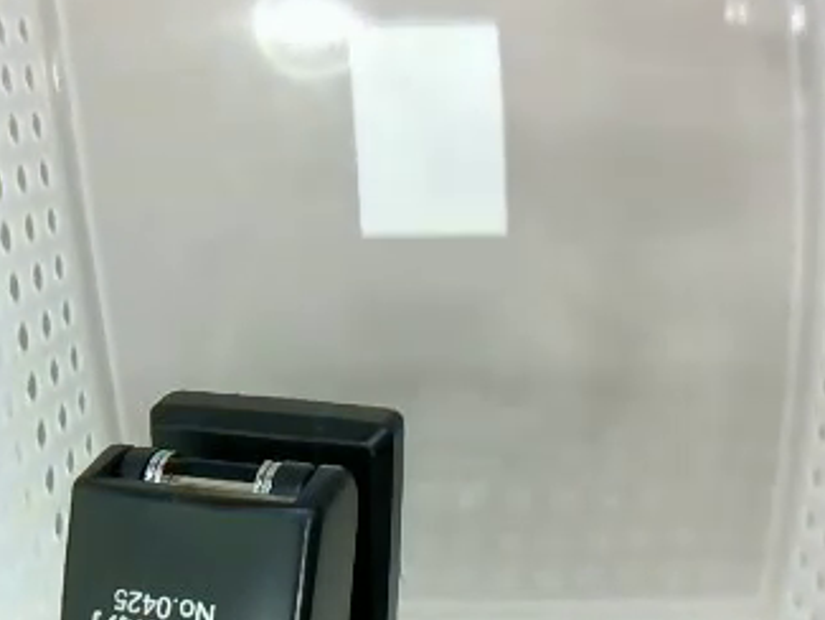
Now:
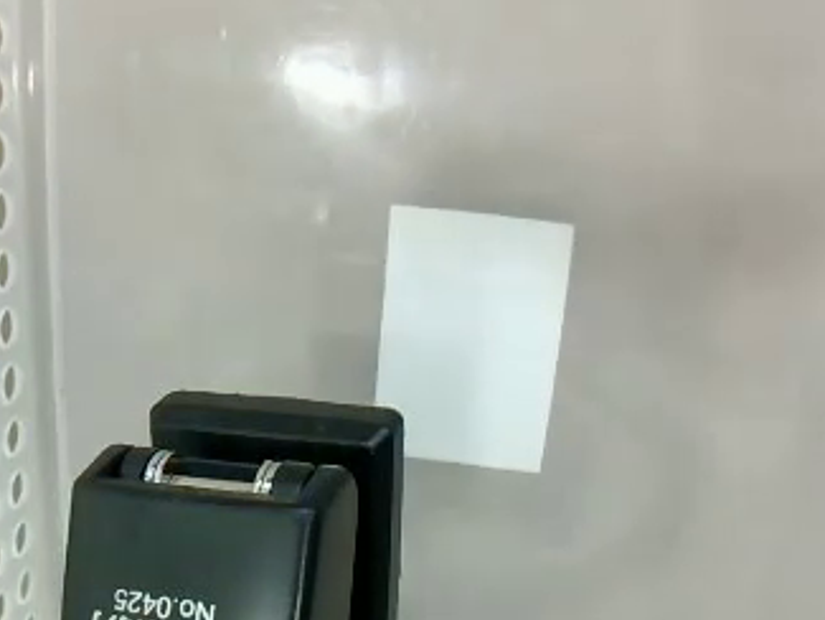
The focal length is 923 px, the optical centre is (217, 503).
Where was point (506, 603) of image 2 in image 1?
[502, 367]
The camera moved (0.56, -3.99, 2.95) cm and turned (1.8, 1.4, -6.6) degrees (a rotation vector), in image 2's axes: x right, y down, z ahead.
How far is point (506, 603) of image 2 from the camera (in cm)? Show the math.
In image 1: (502, 367)
Lens distortion: too large to triangulate
Estimated depth: about 19.1 cm
